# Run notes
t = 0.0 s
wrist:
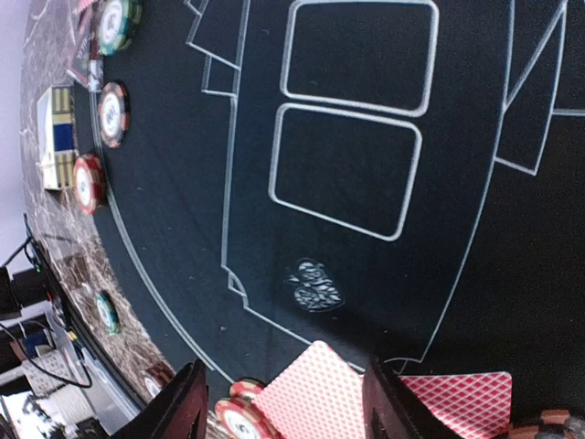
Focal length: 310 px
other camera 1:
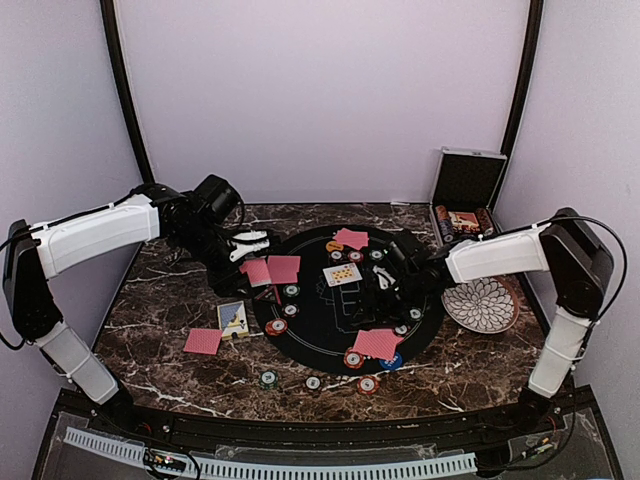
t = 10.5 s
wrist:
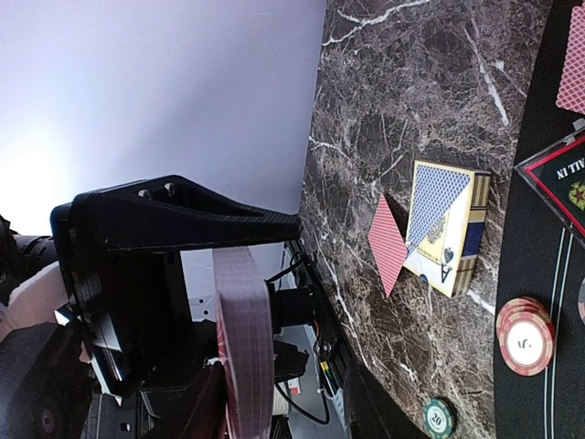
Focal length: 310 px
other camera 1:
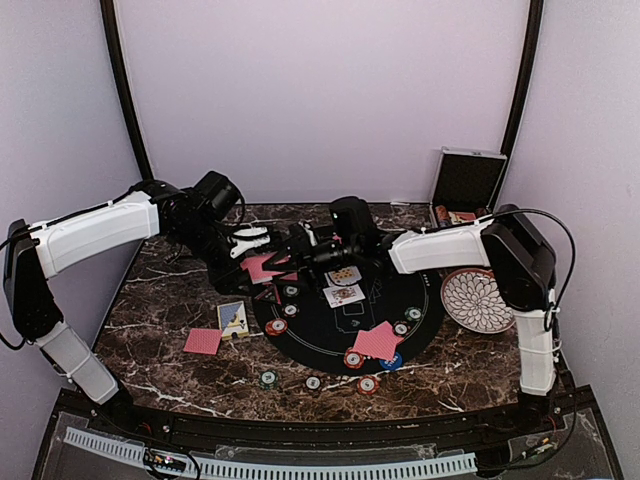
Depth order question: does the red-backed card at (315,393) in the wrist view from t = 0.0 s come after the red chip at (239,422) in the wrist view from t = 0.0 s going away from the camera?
no
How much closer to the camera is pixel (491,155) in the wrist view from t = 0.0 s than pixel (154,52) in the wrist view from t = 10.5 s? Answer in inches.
14.5 inches
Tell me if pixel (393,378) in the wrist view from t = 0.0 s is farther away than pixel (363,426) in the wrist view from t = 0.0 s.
no
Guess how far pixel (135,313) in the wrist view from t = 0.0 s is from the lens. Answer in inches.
~8.1 inches
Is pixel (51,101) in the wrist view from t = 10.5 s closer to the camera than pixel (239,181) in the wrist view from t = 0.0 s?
no
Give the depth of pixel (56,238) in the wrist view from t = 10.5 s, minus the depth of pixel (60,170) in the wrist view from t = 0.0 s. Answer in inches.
-4.5 inches
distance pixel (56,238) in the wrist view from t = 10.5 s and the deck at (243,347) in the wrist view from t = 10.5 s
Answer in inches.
~3.6 inches
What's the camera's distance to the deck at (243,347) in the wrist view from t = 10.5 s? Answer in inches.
~3.1 inches
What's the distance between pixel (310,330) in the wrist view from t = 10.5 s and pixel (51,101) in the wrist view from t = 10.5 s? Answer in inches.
~24.3 inches
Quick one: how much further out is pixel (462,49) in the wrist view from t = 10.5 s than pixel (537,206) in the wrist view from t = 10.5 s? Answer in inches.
~1.8 inches
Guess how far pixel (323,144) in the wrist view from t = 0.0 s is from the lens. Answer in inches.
~3.6 inches
